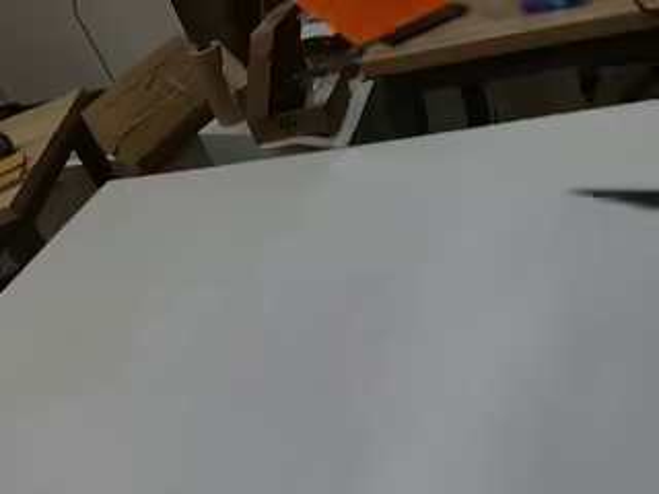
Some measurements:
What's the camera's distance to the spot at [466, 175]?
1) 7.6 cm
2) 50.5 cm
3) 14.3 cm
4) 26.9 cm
2
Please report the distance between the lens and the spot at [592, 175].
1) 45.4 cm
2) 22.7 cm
1
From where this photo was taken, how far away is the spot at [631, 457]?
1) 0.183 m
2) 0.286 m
2
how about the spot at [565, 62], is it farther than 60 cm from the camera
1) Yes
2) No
1
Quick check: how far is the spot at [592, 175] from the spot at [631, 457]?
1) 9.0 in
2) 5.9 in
1
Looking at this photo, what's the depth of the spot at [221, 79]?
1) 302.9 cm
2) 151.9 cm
2
